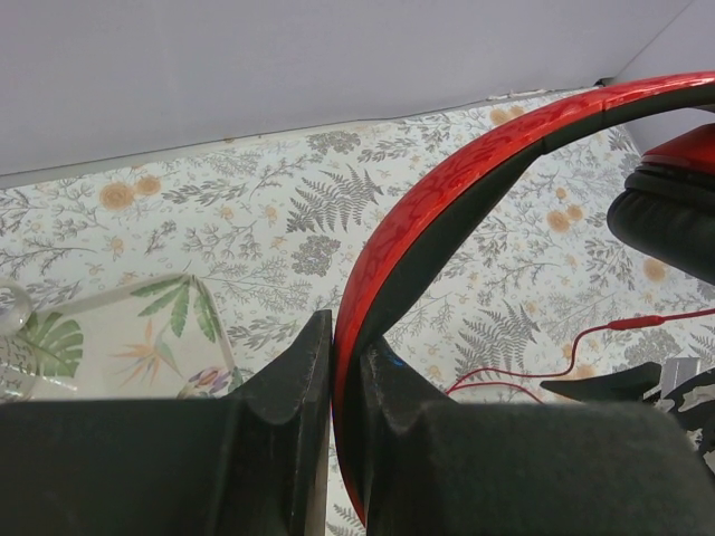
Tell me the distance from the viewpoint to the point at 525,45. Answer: approximately 66.6 centimeters
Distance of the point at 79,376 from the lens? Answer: approximately 47.2 centimeters
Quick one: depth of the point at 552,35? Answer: approximately 66.4 centimeters
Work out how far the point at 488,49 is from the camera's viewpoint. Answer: approximately 64.8 centimeters
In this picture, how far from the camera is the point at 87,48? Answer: approximately 43.9 centimeters
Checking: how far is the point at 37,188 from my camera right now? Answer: approximately 53.7 centimeters
